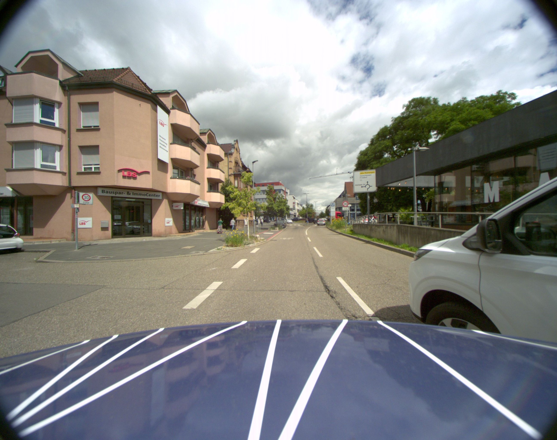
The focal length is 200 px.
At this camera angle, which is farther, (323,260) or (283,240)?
(283,240)

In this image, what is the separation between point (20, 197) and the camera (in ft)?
41.3

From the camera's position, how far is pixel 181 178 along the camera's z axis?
1842 centimetres

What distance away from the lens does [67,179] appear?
41.2 feet

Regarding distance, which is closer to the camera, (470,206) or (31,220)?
(470,206)

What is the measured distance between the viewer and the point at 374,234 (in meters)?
12.8

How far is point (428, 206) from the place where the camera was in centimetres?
2923

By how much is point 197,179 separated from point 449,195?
31186mm

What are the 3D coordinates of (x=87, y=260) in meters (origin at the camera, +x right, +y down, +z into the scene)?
(-8.29, 1.64, 8.42)

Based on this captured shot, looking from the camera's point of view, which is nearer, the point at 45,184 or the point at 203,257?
the point at 203,257

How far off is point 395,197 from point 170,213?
86.3 feet

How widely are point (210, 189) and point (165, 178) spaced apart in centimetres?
881

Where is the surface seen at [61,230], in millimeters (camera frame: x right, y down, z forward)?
(-14246, 517, 12800)

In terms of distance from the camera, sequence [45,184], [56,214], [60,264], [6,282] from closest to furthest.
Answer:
[6,282] → [60,264] → [45,184] → [56,214]

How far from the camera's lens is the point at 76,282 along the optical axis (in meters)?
5.61

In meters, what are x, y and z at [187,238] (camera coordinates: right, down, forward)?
(-7.48, 1.31, 15.85)

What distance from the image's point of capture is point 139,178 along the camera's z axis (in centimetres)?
1321

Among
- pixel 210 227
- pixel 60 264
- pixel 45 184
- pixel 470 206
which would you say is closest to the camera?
pixel 60 264

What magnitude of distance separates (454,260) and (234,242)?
387 inches

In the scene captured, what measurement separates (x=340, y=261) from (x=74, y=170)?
16941 millimetres

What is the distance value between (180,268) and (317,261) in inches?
201

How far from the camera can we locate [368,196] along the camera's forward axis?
29.5m

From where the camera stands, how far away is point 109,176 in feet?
40.6
